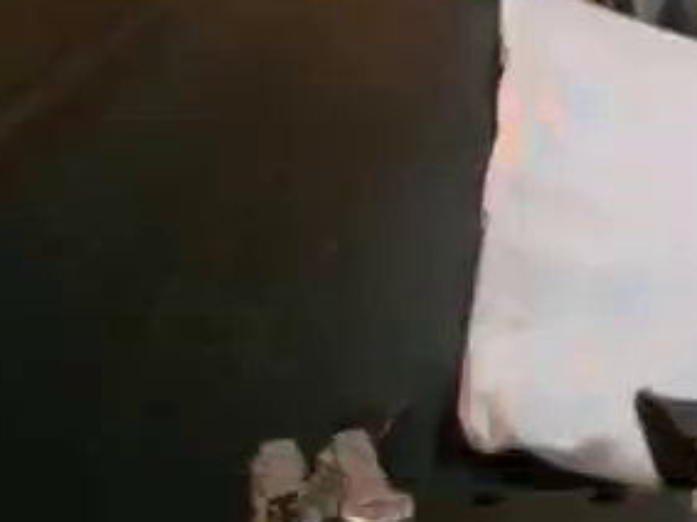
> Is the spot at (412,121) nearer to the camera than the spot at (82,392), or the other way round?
spot at (82,392)
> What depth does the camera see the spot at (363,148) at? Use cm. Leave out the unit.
36.0
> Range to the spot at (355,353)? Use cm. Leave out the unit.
25.9
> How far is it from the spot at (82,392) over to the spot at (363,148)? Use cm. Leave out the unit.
17.2
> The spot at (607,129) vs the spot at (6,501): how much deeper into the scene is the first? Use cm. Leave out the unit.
22.6
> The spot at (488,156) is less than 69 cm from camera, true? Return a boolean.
True
